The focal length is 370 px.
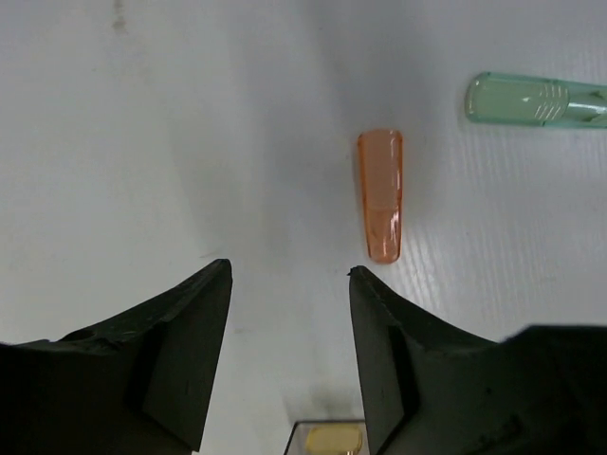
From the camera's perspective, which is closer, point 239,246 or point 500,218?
point 500,218

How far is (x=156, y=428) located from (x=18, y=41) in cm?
31.4

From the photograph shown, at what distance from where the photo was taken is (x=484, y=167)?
225 millimetres

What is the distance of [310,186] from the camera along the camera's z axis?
249 millimetres

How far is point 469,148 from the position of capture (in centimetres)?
22.4

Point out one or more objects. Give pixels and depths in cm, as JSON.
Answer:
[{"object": "orange cap", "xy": [379, 195], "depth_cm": 23.1}, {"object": "tabletop", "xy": [143, 143], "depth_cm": 26.6}, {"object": "green cap", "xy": [536, 100], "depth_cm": 20.1}]

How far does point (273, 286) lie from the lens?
0.893ft

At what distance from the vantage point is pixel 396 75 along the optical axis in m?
0.222

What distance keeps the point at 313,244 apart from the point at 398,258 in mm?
58

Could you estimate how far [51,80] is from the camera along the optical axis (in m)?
0.269

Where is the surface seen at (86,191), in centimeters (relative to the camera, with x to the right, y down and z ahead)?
(-16.8, -3.0, 28.6)

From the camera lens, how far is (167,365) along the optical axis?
8.4 cm

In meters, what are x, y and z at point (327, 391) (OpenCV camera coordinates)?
(0.018, 0.123, 0.284)

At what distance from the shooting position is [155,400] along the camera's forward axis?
7.8cm

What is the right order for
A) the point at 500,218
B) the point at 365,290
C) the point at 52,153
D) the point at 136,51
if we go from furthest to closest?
the point at 52,153
the point at 136,51
the point at 500,218
the point at 365,290

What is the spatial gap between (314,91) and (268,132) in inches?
1.54

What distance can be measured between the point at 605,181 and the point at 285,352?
0.235 meters

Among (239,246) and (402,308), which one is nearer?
(402,308)
